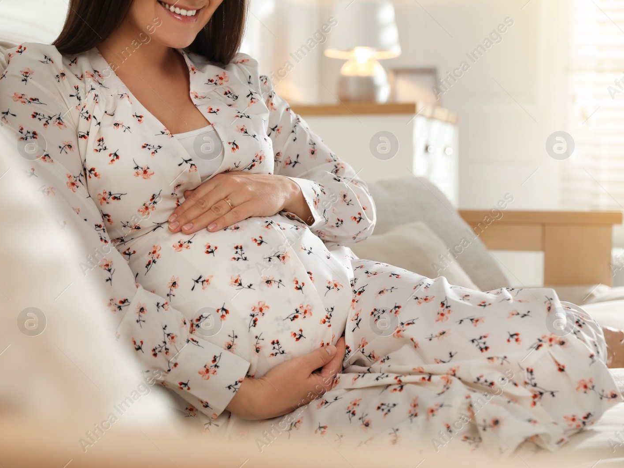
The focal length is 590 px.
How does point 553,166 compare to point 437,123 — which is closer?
point 437,123

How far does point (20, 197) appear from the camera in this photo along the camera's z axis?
1.57ft

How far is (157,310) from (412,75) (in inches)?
105

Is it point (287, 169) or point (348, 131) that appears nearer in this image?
point (287, 169)

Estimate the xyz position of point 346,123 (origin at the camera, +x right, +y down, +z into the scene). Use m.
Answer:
(0.14, -0.44, 2.33)

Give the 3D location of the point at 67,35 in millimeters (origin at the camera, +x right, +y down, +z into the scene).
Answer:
(-387, -314, 923)

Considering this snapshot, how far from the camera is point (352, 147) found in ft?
7.67

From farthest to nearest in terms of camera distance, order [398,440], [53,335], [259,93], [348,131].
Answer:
[348,131] > [259,93] > [398,440] > [53,335]

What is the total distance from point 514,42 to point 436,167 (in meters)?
1.04

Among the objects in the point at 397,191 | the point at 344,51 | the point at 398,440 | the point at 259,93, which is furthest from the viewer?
the point at 344,51

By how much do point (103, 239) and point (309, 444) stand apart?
20.7 inches

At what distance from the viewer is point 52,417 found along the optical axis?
0.41m

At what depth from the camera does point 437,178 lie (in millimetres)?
2635

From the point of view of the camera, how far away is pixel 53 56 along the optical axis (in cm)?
89

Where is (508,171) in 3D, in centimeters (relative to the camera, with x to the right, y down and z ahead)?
(106, -34, 320)

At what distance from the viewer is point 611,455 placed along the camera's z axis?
2.09 feet

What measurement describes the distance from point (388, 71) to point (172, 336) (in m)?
2.74

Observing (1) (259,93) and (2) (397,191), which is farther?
(2) (397,191)

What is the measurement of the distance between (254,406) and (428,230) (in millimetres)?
898

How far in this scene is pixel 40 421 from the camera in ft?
1.26

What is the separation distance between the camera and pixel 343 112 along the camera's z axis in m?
2.32

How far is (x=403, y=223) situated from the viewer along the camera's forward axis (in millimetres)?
1609

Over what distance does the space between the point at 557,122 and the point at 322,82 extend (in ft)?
4.25
